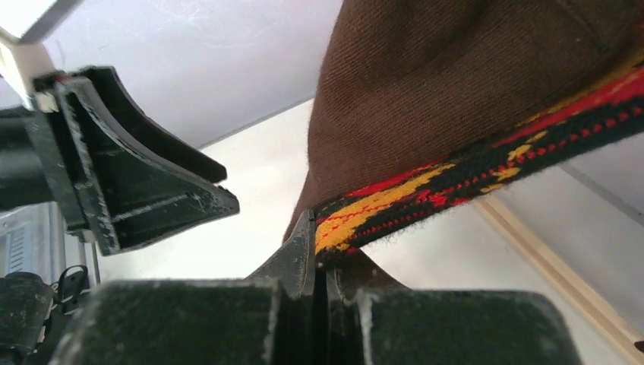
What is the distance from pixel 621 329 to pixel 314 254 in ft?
1.514

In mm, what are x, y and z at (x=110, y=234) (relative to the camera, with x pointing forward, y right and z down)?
(189, -125, 30)

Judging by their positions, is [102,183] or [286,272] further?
[102,183]

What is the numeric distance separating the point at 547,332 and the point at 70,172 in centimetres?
22.0

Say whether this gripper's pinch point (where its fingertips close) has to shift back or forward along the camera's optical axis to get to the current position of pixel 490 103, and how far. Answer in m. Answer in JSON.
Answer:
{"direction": "back", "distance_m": 0.051}

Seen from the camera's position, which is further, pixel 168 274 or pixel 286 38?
pixel 286 38

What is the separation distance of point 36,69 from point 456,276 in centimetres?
46.0

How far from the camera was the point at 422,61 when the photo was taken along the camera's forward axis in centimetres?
11.3

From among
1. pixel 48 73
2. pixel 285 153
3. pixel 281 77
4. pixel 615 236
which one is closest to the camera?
pixel 48 73

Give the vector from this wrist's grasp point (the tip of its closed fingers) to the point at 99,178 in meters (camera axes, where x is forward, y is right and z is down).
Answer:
(0.032, -0.125, -0.019)

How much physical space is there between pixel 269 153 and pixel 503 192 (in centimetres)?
39.8

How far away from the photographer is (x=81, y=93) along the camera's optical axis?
16.2cm

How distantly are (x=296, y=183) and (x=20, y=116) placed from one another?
0.399 metres

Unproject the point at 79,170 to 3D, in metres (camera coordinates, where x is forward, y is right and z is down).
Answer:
(0.183, -0.138, -0.007)

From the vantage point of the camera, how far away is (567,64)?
0.089 metres

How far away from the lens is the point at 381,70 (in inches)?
4.65

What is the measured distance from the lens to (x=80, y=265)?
18.42 inches

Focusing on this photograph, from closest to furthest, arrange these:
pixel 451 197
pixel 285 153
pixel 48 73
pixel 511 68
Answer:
1. pixel 451 197
2. pixel 511 68
3. pixel 48 73
4. pixel 285 153

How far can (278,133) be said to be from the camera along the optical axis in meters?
0.633

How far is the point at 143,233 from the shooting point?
208 millimetres

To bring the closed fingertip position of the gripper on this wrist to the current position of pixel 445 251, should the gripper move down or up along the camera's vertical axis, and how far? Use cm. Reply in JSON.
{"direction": "down", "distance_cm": 7.9}

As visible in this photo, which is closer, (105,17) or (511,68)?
(511,68)

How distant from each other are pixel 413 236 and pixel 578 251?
0.712 ft

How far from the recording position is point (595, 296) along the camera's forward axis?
0.377 meters

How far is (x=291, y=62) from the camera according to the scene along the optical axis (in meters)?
0.661

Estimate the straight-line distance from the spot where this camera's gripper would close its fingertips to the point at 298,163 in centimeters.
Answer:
43.9

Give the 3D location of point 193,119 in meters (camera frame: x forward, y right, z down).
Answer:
(0.647, -0.261, -0.124)
